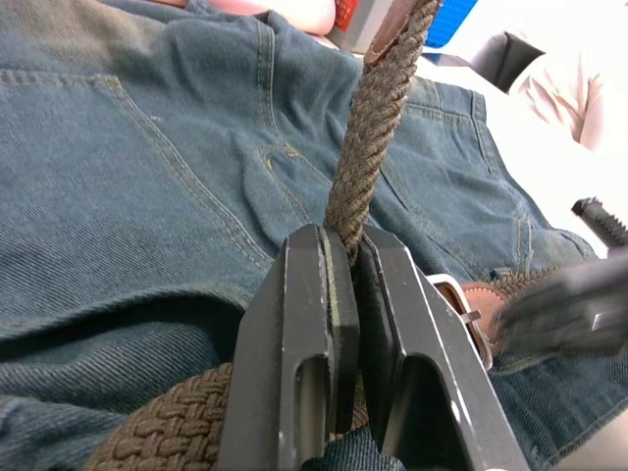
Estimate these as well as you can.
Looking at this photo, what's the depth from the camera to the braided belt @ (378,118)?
Roughly 0.082 m.
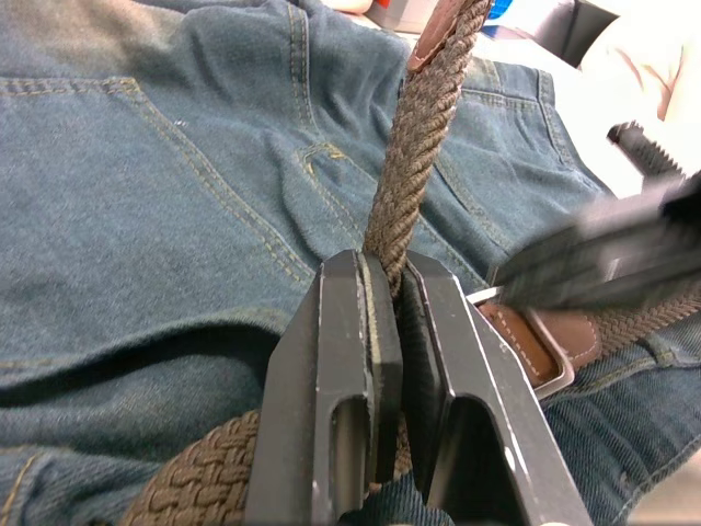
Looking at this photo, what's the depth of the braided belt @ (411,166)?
Roughly 0.083 m.
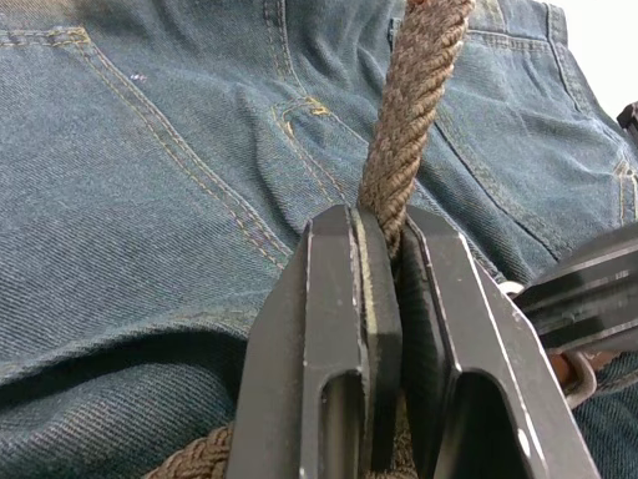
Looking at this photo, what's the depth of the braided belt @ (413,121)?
Roughly 0.080 m.
